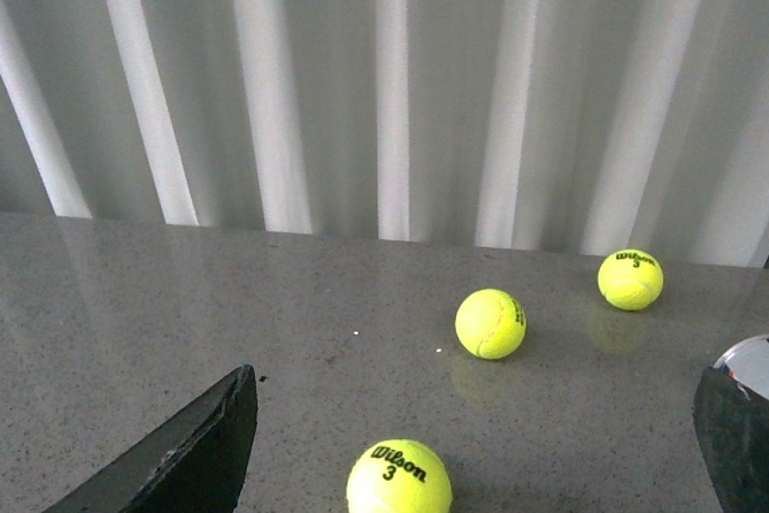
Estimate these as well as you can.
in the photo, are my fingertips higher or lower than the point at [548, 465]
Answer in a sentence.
The fingertips are higher in the photo.
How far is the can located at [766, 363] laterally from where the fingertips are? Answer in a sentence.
Relative to the jaws, the side-to-side position of the can located at [766, 363] is 21.8 cm right.
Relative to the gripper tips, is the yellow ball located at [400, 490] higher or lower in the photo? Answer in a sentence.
The yellow ball located at [400, 490] is lower in the photo.
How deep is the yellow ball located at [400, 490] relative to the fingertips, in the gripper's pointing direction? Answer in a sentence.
The gripper's remaining advance to be level with the yellow ball located at [400, 490] is 13.6 cm.
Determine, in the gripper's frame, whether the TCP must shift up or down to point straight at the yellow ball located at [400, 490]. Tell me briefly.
It's down in the gripper's frame.
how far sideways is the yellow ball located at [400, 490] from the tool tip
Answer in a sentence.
The left/right gap between the gripper fingers and the yellow ball located at [400, 490] measures 2.2 cm left.
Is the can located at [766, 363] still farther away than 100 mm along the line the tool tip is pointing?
yes
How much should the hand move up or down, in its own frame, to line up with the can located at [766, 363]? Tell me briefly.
Go 15.4 cm down.
